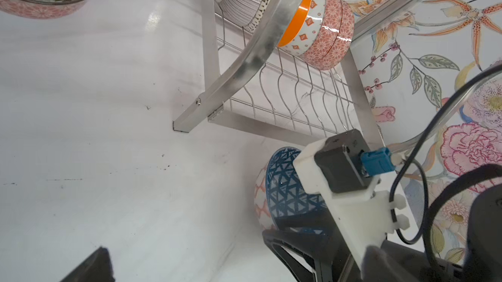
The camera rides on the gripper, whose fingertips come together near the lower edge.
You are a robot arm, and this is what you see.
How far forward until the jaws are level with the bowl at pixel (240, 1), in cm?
29.4 centimeters ahead.
